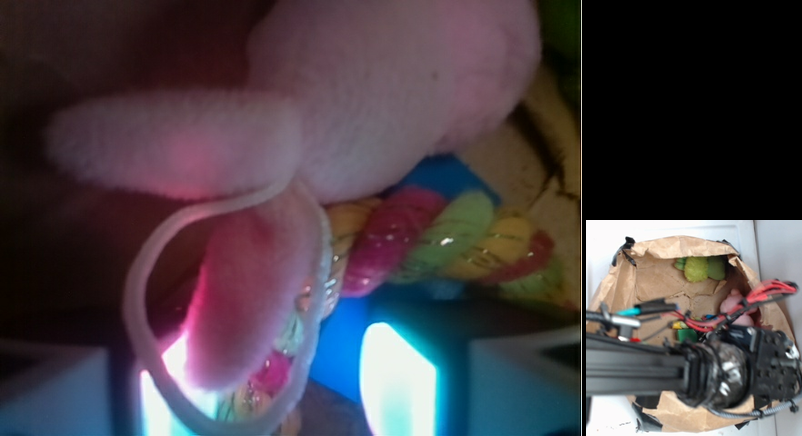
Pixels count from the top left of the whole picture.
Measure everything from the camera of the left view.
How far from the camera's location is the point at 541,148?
8.4 cm
